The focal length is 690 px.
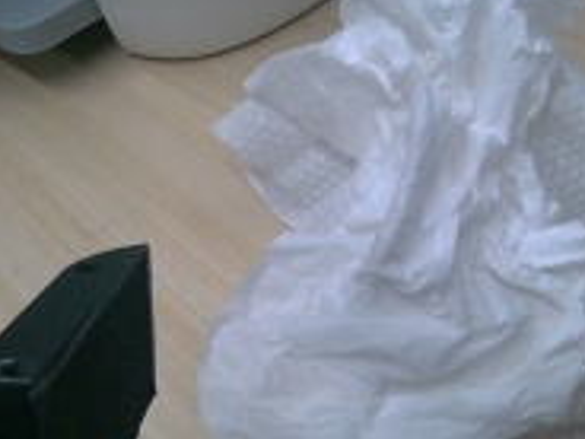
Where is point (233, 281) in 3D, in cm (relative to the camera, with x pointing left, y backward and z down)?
(1.6, -19.5, 1.8)

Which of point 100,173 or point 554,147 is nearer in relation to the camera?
point 554,147

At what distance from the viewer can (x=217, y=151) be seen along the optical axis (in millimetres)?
230

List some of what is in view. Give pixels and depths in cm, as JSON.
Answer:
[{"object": "paper towel", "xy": [433, 271], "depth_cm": 14.1}]

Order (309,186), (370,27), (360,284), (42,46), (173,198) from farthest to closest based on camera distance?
(42,46)
(173,198)
(309,186)
(370,27)
(360,284)

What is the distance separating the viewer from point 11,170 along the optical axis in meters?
0.240

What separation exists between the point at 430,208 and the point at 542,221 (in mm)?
26

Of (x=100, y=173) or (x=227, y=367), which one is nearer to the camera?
(x=227, y=367)

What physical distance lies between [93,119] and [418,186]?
14.7 centimetres

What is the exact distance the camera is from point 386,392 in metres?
0.138

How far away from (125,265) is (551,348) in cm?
9.2

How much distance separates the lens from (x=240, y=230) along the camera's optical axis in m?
0.207

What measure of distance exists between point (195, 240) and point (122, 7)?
94mm

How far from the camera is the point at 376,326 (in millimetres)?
140

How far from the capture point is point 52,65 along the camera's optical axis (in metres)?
0.276

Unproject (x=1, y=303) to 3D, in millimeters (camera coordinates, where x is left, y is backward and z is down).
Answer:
(84, -203, 25)

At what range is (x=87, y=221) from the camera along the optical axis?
0.219m

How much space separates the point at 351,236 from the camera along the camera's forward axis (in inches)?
6.11
